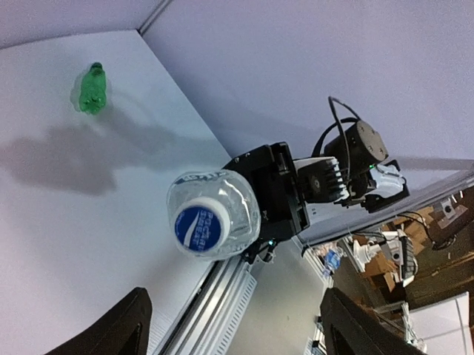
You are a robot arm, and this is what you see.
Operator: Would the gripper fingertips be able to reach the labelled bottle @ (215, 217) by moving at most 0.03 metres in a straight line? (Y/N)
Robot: N
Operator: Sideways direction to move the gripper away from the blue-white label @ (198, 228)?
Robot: right
